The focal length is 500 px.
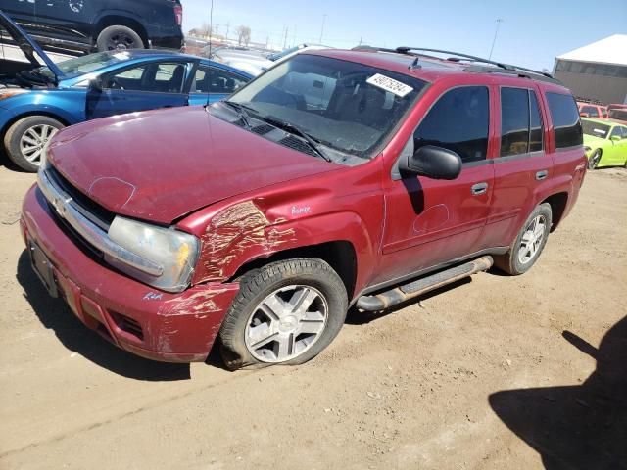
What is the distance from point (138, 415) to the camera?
2574 mm

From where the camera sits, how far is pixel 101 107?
595cm

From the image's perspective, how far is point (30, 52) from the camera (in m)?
5.98

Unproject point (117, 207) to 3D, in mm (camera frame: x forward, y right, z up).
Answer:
(2361, -931, 132)

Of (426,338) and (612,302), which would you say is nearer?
(426,338)

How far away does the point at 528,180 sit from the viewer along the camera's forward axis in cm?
414

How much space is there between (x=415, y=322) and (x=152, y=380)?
2053mm

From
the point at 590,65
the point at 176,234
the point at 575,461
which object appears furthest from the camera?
the point at 590,65

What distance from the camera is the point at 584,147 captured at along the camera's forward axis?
5246 millimetres

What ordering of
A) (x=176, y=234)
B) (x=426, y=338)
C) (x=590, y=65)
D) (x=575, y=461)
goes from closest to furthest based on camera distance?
(x=176, y=234)
(x=575, y=461)
(x=426, y=338)
(x=590, y=65)

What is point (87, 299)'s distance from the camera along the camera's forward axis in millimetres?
2428

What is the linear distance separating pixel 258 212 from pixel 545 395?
2333mm

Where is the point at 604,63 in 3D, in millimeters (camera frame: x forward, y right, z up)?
(42781, 25016, 14758)

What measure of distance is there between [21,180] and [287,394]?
170 inches

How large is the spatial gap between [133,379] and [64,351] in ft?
1.60

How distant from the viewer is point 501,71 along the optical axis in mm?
4039

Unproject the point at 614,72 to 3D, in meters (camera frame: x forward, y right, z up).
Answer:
(42.22, 25.52, 13.73)

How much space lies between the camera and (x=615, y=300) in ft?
16.4

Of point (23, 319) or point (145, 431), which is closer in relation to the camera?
point (145, 431)

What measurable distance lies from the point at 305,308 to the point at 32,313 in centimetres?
178

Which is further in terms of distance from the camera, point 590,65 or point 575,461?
point 590,65

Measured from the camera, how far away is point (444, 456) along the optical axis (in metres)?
2.66

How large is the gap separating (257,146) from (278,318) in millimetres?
1031
